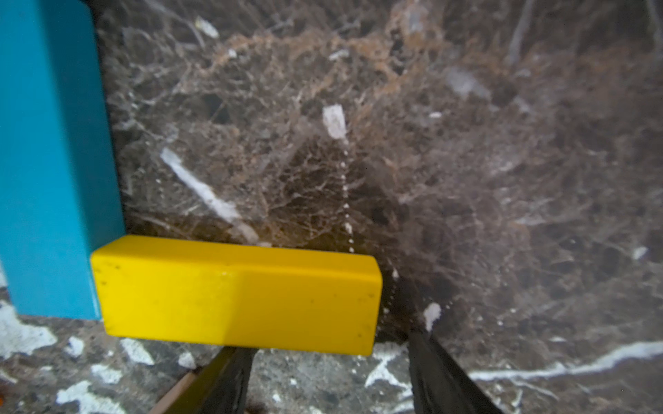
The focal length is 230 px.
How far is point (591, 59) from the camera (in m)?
0.070
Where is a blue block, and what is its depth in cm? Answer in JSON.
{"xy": [60, 209], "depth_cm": 6.6}
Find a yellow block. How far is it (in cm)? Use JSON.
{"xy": [199, 292], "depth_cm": 7.0}
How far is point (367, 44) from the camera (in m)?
0.069
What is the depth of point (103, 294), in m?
0.072
